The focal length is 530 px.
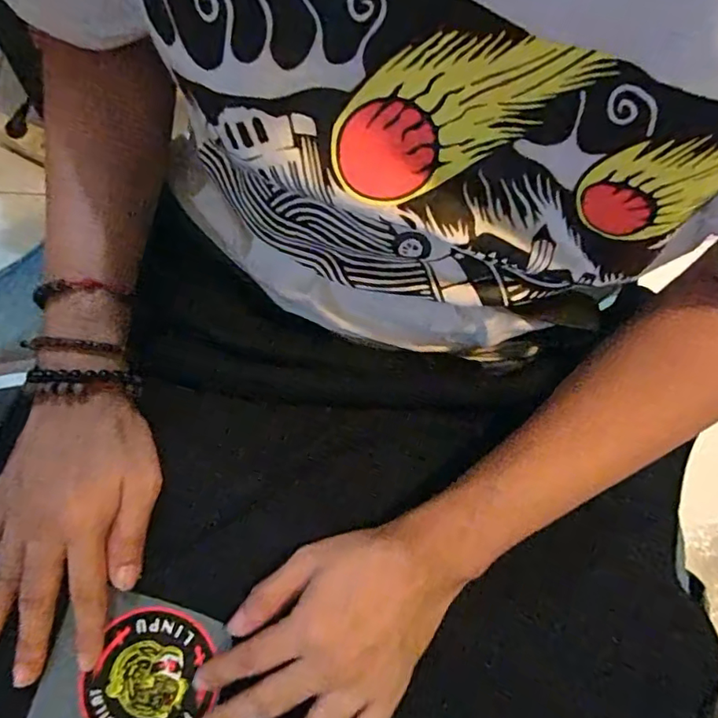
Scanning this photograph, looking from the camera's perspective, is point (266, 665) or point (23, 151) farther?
point (23, 151)

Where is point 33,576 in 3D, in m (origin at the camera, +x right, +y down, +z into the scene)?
(-0.198, 0.132, 0.304)

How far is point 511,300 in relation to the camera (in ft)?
1.000

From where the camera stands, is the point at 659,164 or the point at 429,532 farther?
the point at 429,532

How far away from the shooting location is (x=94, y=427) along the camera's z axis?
31.8cm

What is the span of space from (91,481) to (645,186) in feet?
1.067

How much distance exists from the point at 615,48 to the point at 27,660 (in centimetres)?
42.1

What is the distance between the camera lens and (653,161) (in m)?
0.210

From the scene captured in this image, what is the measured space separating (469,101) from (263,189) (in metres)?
0.127

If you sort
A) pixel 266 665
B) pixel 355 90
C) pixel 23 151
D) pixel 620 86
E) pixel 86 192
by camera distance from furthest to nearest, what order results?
pixel 23 151 > pixel 86 192 > pixel 266 665 > pixel 355 90 > pixel 620 86

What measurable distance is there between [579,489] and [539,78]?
0.736 feet

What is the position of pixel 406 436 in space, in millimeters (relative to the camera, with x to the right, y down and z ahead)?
(33, 57, 383)

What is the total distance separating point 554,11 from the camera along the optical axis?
0.187m

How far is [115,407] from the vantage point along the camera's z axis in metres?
0.327

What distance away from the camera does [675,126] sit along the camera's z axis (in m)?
0.197

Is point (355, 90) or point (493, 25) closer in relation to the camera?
point (493, 25)

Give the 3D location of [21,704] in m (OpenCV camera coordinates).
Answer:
(-0.207, 0.212, 0.302)

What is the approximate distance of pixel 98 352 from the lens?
0.323m

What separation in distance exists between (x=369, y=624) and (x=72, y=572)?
7.15 inches

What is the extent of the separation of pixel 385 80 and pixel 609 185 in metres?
0.105

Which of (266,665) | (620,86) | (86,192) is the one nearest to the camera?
(620,86)

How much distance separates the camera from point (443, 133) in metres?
0.254

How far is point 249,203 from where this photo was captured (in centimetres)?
32.4
